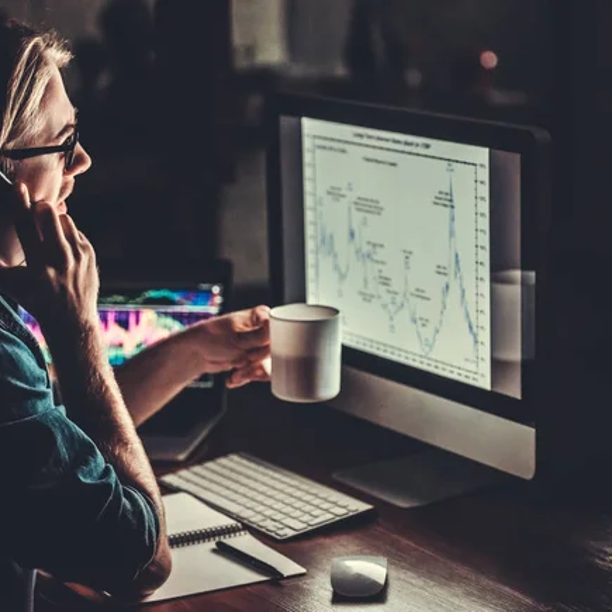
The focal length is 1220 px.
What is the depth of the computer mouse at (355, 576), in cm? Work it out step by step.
Opposite edges: (329, 576), (387, 576)
Real size: about 6.3 cm
Size in the image = 387 - 329 = 58 px
Distance from the camera = focal length * real size / size in the image = 1220 * 6.3 / 58 = 132.5 cm
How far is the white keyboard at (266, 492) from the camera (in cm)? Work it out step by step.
Opposite edges: (162, 477), (371, 508)
Real size: about 27.6 cm
Size in the image = sqrt((371 - 162)^2 + (508 - 477)^2) = 211 px
Distance from the camera = focal length * real size / size in the image = 1220 * 27.6 / 211 = 159.6 cm
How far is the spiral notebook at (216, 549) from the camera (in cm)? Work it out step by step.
Opposite edges: (143, 601), (306, 570)
Real size: about 19.3 cm
Size in the image = sqrt((306 - 143)^2 + (601 - 570)^2) = 166 px
Distance from the camera = focal length * real size / size in the image = 1220 * 19.3 / 166 = 141.8 cm
